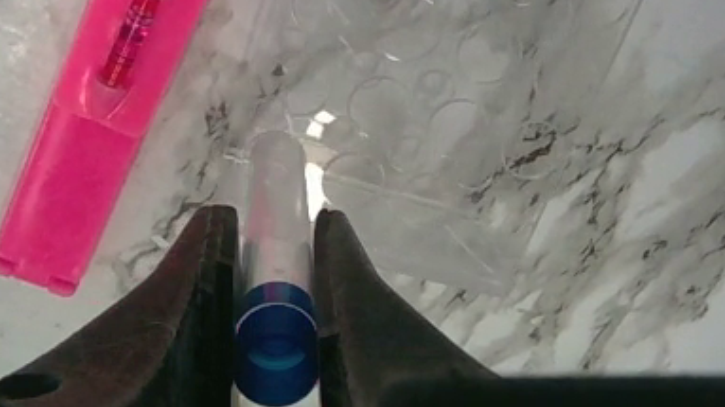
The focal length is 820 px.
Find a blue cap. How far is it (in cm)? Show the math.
Pixel: (273, 375)
Opposite edges: (276, 283), (276, 406)
Apparent size = 406 − 283 = 123 px
Actual size ≈ 1.6 cm
Depth = focal length × actual size ÷ apparent size = 820 × 1.6 ÷ 123 = 10.7 cm
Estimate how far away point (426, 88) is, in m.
0.219
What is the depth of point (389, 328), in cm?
8.9
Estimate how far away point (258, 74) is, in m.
0.214
